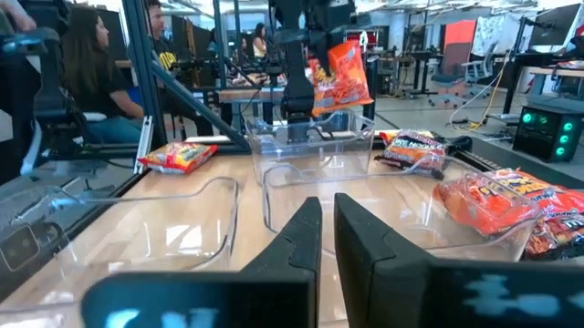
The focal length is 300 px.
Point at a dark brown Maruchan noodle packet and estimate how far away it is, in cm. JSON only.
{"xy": [412, 146], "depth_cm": 62.6}
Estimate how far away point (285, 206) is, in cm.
50.9
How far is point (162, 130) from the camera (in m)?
0.75
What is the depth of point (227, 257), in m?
0.38
